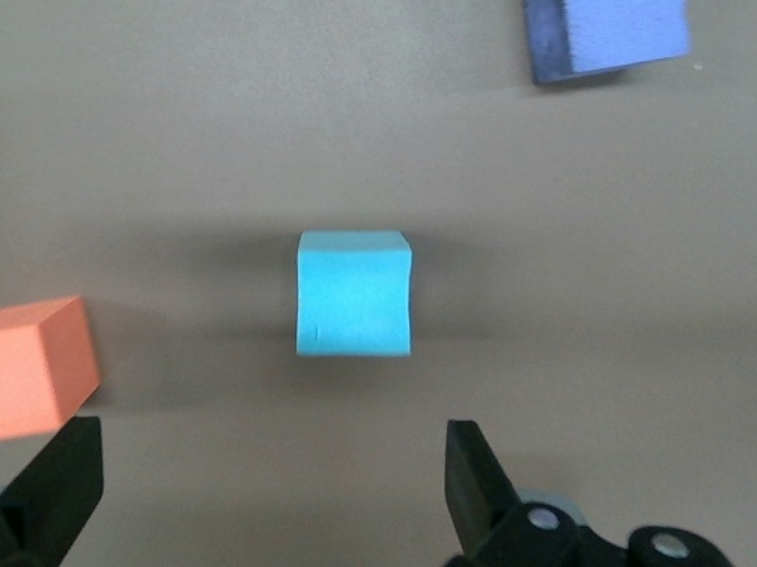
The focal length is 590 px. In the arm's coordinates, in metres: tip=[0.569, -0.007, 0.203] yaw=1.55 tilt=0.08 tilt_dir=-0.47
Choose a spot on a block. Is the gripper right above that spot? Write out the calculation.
Block: pixel (352, 291)
Where the gripper would land: (303, 285)
Gap right in the image ≈ 0.026 m
Gap up in the image ≈ -0.003 m
Image right, in the arm's axes = (cos(yaw), sin(yaw)) = (cos(1.55), sin(1.55)) = (0.021, 1.000)
Image up, in the arm's axes = (-sin(yaw), cos(yaw)) = (-1.000, 0.021)
Move = gap right * image right + gap up * image up = 0.026 * (0.021, 1.000) + (-0.003) * (-1.000, 0.021) = (0.004, 0.026) m
Target = tip + move = (0.569, -0.007) + (0.004, 0.026) = (0.573, 0.019) m
Distance to move = sqrt(0.004^2 + 0.026^2) = 0.026 m
Lined up (within 0.02 m)? 0.026 >= 0.02, so no
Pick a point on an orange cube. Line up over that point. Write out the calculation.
Orange cube: pixel (17, 370)
Where the gripper would land: (303, 285)
Gap right in the image ≈ -0.159 m
Gap up in the image ≈ -0.046 m
Image right, in the arm's axes = (cos(yaw), sin(yaw)) = (cos(1.55), sin(1.55)) = (0.021, 1.000)
Image up, in the arm's axes = (-sin(yaw), cos(yaw)) = (-1.000, 0.021)
Move = gap right * image right + gap up * image up = -0.159 * (0.021, 1.000) + (-0.046) * (-1.000, 0.021) = (0.043, -0.160) m
Target = tip + move = (0.569, -0.007) + (0.043, -0.160) = (0.612, -0.167) m
Distance to move = sqrt(0.043^2 + (-0.160)^2) = 0.166 m
Lined up already (within 0.02 m)? 0.166 >= 0.02, so no
